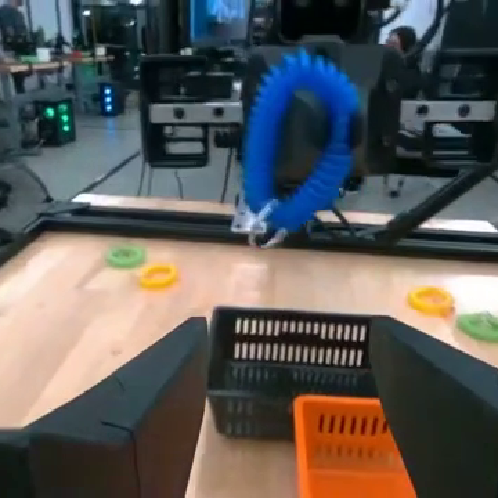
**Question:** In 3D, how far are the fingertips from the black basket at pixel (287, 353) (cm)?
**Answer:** 30.6 centimetres.

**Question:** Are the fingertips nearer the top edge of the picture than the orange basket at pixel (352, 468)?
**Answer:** Yes.

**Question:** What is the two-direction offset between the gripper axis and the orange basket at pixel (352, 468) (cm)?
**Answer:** Right 6.5 centimetres, then down 18.9 centimetres.

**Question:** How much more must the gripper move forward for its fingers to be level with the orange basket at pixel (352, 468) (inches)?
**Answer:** 5.6 inches.

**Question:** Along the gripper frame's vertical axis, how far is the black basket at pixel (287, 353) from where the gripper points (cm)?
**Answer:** Down 16.8 centimetres.

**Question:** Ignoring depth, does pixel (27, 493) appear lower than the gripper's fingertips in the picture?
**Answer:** Yes.

